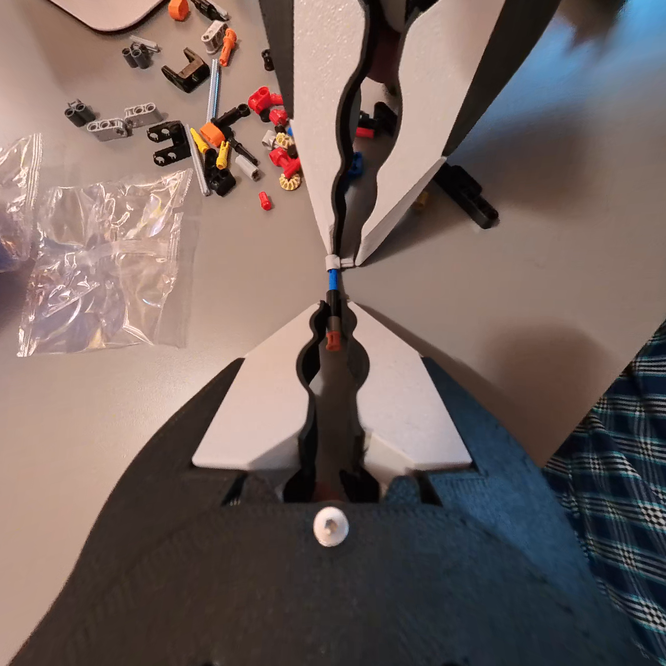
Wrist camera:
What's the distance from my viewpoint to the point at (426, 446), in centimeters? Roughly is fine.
7cm

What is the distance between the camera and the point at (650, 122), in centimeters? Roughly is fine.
16cm

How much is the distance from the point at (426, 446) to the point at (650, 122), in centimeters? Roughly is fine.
24cm

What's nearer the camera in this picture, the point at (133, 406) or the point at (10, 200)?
the point at (133, 406)

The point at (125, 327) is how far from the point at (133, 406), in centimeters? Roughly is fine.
4cm

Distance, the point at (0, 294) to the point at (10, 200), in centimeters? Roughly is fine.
6cm

